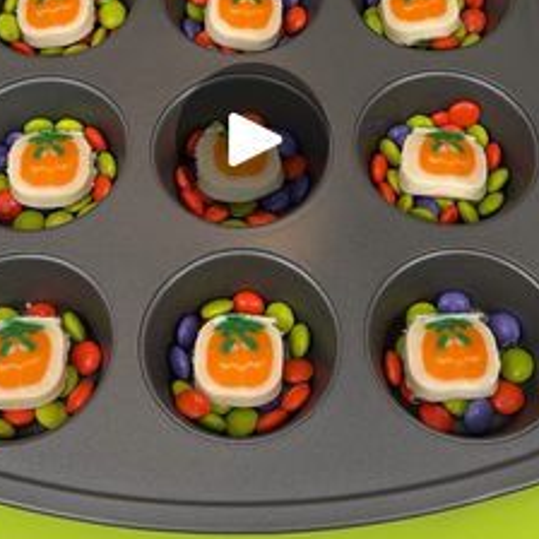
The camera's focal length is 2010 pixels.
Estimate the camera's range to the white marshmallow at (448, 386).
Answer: Around 29.3 inches.
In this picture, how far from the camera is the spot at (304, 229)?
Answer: Around 30.2 inches.
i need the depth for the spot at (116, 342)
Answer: Around 29.2 inches.
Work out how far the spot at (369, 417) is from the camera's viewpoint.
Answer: Around 28.4 inches.
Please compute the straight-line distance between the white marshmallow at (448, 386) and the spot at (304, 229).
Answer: Around 3.2 inches.
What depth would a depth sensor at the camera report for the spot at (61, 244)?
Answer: Around 30.2 inches.
